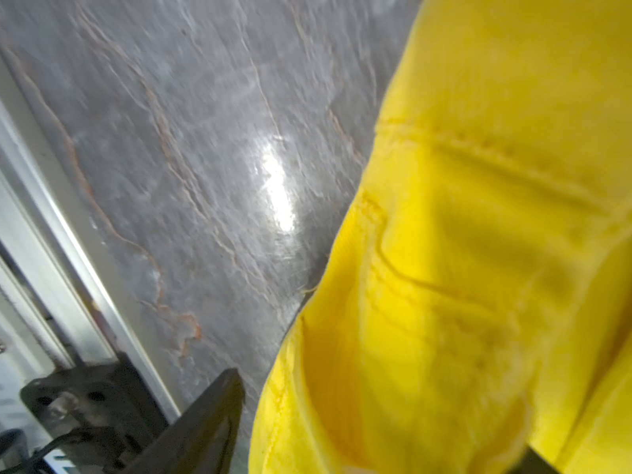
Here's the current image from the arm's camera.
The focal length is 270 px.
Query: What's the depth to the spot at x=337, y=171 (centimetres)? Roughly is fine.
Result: That's 9 centimeters.
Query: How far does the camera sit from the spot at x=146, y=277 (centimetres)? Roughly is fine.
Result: I'd estimate 12 centimeters.
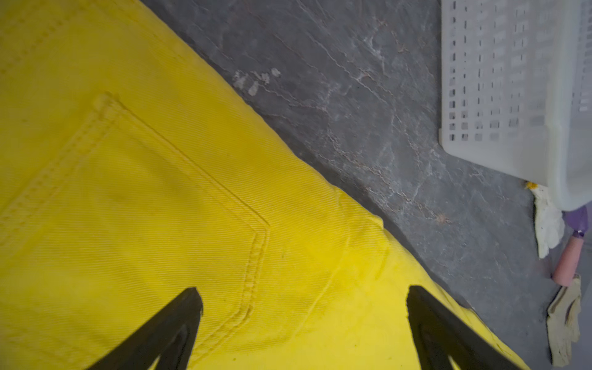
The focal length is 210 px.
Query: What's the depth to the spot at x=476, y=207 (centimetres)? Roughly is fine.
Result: That's 29 centimeters.
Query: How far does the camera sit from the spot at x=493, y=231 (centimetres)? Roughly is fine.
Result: I'd estimate 32 centimeters.
